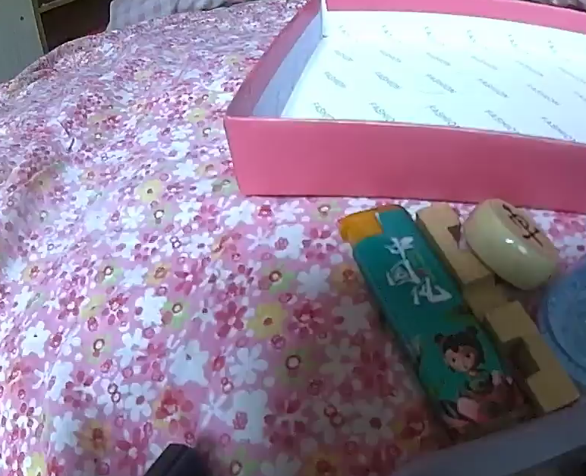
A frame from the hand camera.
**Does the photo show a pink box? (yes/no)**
Yes

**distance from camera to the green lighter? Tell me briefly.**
Roughly 4.5 in from the viewpoint.

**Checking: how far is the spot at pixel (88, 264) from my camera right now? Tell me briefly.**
Close to 6.7 in.

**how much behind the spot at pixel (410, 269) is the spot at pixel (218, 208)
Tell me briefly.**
2.0 in more distance.

